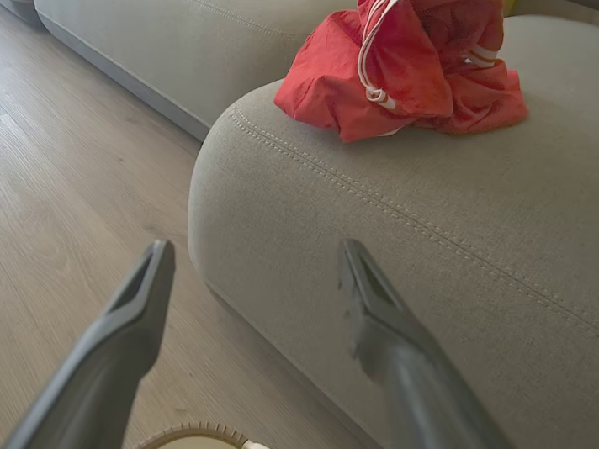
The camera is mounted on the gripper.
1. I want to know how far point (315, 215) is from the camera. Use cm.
approximately 38.0 cm
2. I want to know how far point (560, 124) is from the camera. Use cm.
approximately 43.0 cm
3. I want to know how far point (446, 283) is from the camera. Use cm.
approximately 32.8 cm
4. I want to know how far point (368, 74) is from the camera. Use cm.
approximately 35.0 cm
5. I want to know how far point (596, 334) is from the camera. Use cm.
approximately 29.3 cm
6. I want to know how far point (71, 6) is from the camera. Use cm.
approximately 107.8 cm
